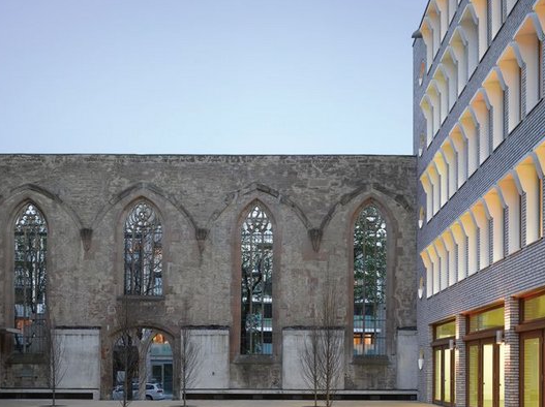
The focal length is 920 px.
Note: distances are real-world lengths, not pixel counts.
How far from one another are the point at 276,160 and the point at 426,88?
27.5ft

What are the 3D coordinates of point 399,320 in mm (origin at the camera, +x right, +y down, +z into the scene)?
(5590, 5165, 40597)

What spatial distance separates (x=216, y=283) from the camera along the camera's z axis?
40795mm

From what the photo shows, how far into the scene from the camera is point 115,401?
38.0 metres

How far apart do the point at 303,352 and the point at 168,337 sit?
19.9ft

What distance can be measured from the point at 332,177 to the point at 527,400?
66.4 ft

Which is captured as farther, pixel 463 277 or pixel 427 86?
pixel 427 86

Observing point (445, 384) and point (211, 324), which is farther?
point (211, 324)

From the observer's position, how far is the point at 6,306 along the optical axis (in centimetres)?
4037

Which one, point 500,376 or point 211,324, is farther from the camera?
point 211,324

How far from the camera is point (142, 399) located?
45187 millimetres

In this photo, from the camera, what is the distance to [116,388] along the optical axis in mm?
51391

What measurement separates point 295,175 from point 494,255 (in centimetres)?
1712

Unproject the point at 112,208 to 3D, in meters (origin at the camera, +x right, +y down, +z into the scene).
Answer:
(-7.19, 0.21, 41.16)

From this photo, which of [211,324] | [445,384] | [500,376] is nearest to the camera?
[500,376]

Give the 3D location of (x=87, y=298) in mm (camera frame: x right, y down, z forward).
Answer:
(-8192, 4184, 40398)

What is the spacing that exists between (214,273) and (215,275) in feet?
0.35

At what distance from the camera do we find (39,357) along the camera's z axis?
39.9 meters

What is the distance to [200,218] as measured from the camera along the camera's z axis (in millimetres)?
41194

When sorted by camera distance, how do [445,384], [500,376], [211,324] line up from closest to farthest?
1. [500,376]
2. [445,384]
3. [211,324]

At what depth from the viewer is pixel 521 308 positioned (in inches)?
925

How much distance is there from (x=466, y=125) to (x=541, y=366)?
9888 mm

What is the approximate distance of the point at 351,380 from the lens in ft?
132
